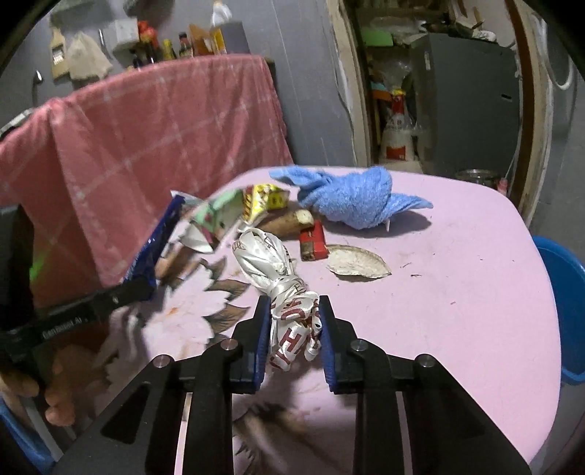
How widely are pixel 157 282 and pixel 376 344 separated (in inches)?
8.29

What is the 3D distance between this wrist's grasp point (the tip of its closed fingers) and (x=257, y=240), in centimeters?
4.6

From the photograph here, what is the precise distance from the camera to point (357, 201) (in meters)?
0.178

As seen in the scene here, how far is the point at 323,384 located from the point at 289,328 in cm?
4.5

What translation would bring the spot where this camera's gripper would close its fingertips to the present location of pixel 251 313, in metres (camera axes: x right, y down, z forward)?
(-0.029, 0.015, 0.029)

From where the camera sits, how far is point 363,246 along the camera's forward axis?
190 millimetres

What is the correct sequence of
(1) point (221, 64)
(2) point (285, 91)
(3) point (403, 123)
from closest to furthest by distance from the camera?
(1) point (221, 64) < (2) point (285, 91) < (3) point (403, 123)

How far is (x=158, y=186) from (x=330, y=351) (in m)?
0.349

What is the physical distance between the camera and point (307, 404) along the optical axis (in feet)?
0.325

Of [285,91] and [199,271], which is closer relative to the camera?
[199,271]

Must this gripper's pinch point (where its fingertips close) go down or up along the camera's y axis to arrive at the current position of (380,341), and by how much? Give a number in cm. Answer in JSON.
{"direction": "down", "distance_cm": 2.3}

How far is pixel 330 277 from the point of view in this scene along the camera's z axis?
0.171 metres

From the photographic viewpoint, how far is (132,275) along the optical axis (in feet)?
0.526

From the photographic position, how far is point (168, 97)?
10.75 inches

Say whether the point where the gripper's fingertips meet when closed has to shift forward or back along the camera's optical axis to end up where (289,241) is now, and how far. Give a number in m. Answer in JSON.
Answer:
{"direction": "forward", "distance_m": 0.086}

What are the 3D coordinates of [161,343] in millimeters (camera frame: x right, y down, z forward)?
(-103, 80, 145)

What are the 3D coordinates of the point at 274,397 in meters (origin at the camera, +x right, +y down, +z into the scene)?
(-0.009, 0.087, 0.105)

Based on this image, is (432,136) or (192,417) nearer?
(192,417)

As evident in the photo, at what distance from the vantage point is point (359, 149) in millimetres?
678

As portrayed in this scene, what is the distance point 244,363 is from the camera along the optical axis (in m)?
0.070

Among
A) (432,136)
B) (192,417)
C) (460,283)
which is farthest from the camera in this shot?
(432,136)

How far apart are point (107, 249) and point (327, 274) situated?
266 millimetres

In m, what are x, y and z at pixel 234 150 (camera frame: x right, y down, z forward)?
(-0.118, -0.199, 0.443)

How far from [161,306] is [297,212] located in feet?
0.511

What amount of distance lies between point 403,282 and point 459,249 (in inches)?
2.77

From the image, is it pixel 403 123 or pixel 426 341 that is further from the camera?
pixel 403 123

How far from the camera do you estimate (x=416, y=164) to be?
4.285 feet
